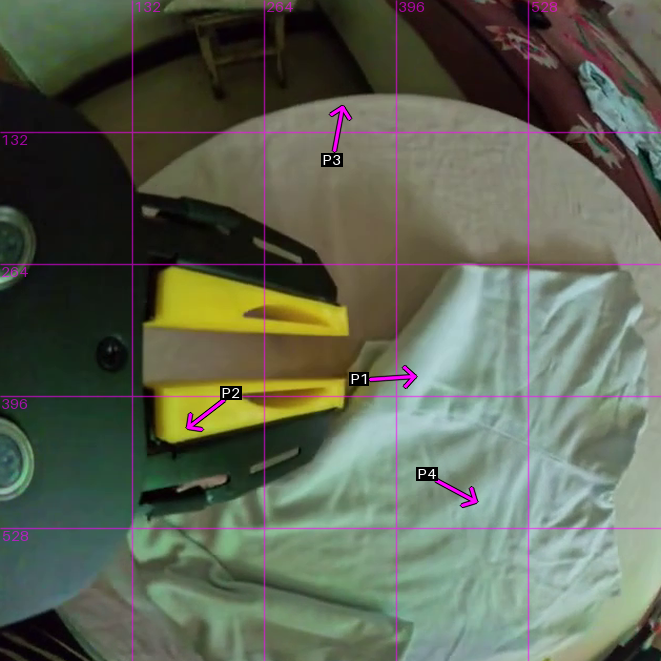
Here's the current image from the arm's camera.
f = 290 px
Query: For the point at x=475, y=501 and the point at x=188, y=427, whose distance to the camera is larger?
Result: point at x=475, y=501
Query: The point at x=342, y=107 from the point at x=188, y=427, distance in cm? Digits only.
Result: 22.8
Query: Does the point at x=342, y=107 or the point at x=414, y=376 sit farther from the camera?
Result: point at x=342, y=107
